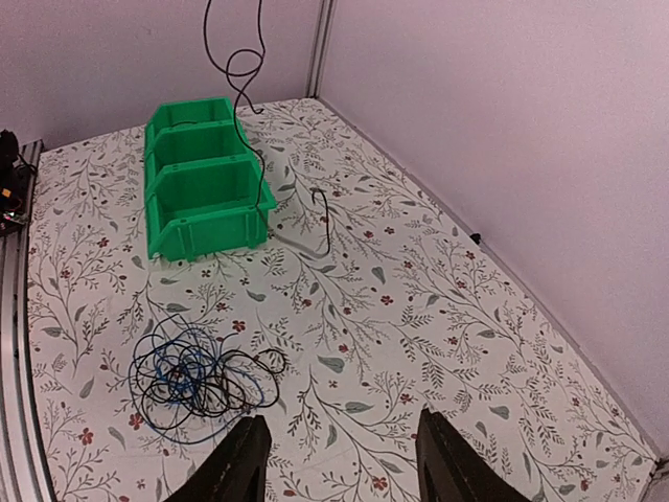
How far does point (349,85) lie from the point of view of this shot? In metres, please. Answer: 0.818
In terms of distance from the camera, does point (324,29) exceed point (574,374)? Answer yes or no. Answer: yes
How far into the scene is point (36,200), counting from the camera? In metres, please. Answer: 0.483
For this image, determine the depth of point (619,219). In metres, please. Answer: 0.395
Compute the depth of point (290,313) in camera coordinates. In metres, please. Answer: 0.441
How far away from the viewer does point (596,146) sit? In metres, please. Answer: 0.397
